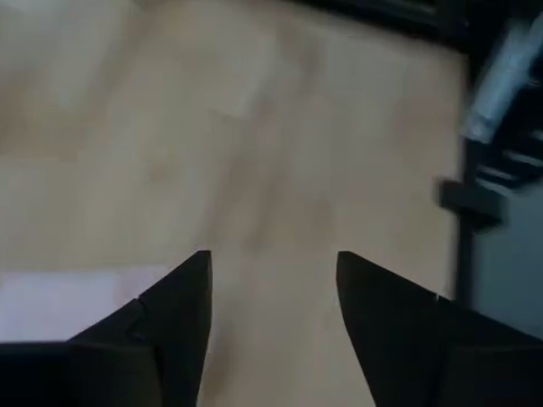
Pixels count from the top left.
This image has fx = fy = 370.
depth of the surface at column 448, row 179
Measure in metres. Approximately 0.339 m
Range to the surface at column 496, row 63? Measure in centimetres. Approximately 37.1 cm
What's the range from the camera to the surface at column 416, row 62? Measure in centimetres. Approximately 39.6 cm
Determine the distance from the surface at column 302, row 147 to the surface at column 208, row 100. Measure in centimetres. Approximately 9.6 cm
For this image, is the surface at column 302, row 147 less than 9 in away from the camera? No
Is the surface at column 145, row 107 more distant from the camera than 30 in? No
